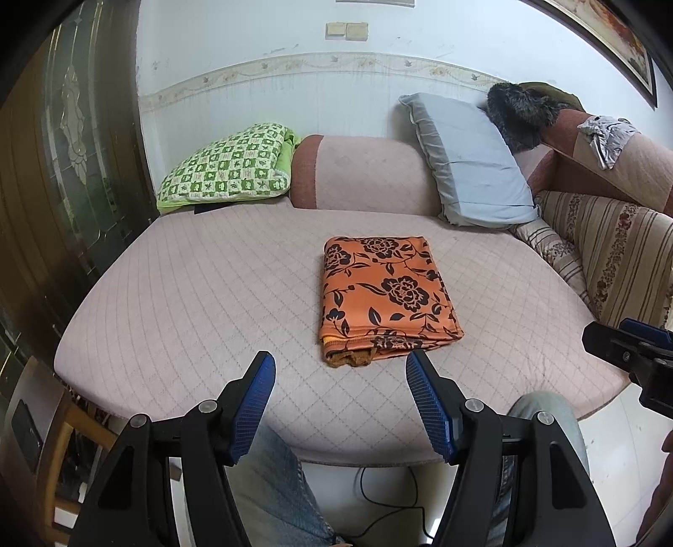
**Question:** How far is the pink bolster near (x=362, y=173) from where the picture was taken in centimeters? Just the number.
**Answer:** 84.3

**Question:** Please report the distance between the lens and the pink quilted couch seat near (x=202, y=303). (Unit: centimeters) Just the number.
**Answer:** 49.7

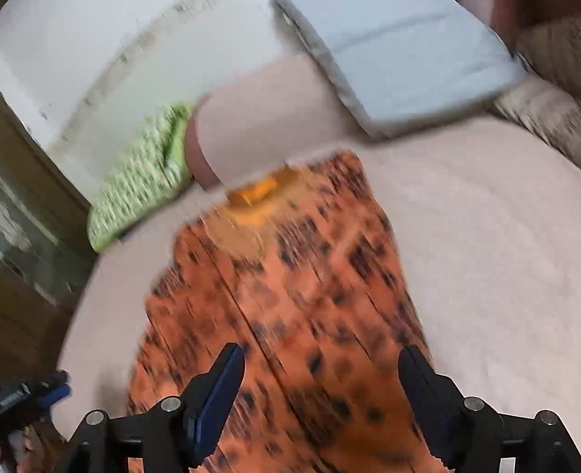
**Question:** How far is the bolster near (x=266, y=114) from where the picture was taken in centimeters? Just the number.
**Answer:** 72.7

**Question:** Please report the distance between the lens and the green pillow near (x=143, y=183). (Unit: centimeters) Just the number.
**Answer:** 83.8

